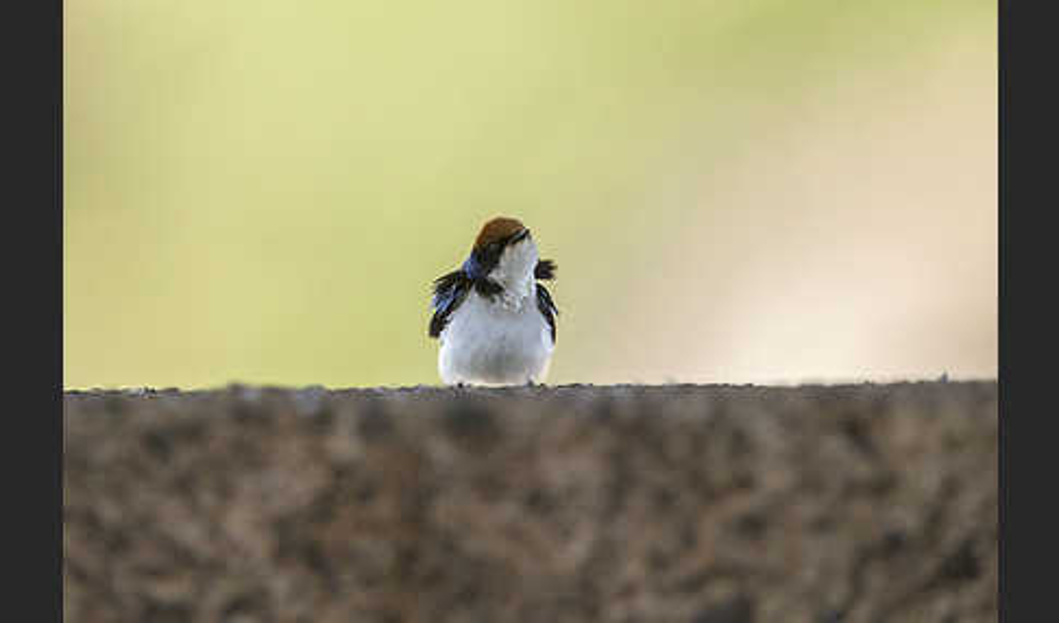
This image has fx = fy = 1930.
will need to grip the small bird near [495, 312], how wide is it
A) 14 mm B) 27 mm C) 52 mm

C) 52 mm

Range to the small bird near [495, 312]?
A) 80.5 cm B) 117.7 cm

A) 80.5 cm

